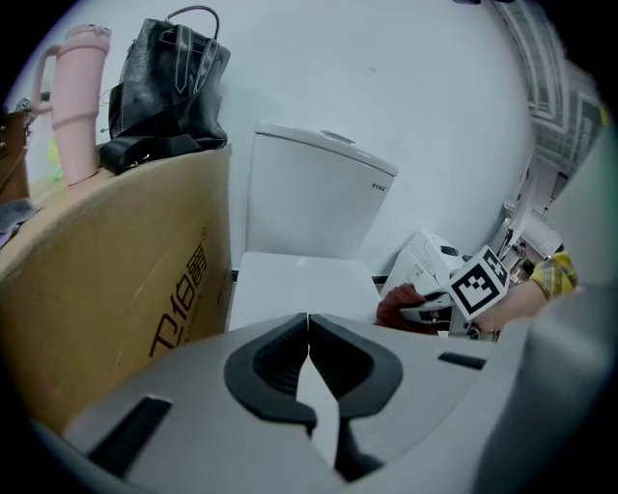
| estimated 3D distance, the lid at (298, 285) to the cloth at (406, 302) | 222mm. |
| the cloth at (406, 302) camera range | 237mm. |
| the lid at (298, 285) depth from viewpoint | 315mm. |
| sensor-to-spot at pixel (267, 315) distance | 248mm. |
